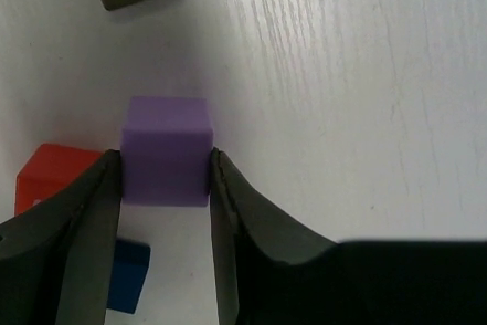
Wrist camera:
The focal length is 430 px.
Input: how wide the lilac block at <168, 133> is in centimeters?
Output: 2.9cm
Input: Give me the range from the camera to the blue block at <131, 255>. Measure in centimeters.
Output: 19.1cm
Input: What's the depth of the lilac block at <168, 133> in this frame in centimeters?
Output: 13.8cm
